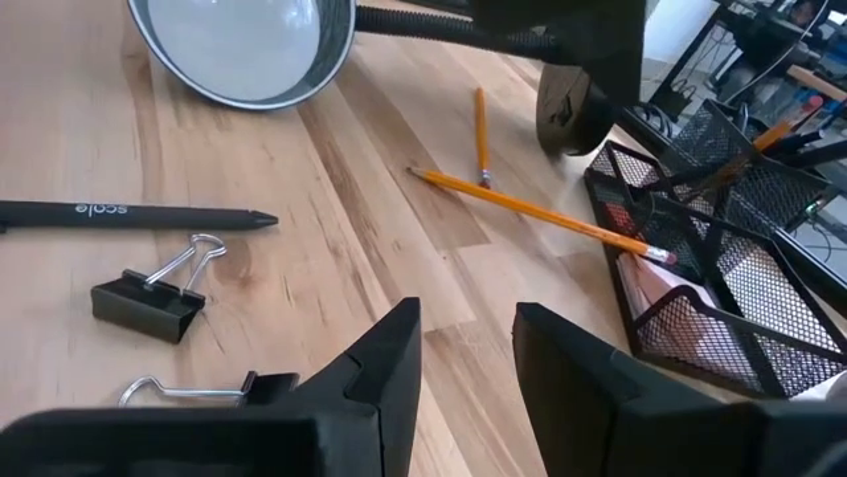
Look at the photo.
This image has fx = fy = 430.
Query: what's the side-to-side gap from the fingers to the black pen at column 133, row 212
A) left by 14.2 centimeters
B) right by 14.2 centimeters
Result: A
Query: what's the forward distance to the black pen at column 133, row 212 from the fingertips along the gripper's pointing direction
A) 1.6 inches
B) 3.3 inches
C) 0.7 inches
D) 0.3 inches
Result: B
